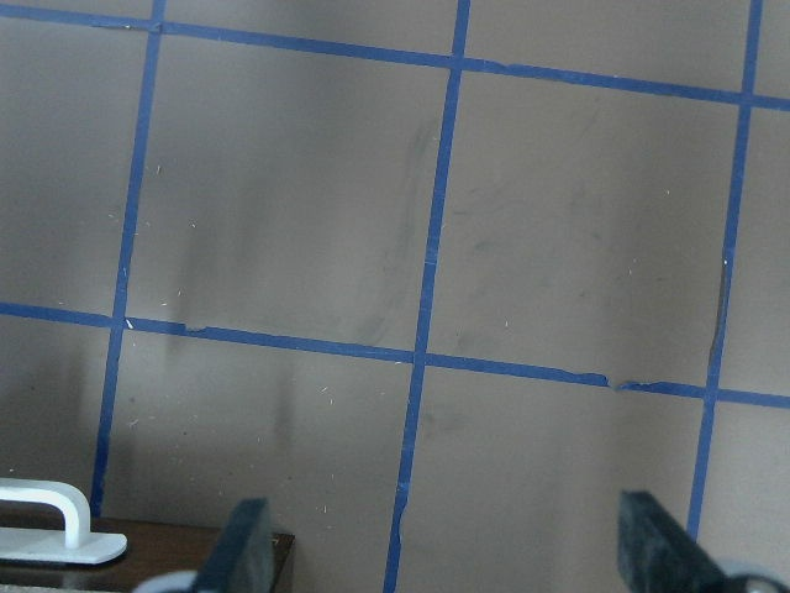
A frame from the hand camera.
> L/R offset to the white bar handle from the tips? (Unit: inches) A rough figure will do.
left 8 inches
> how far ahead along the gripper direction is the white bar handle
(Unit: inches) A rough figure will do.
6 inches
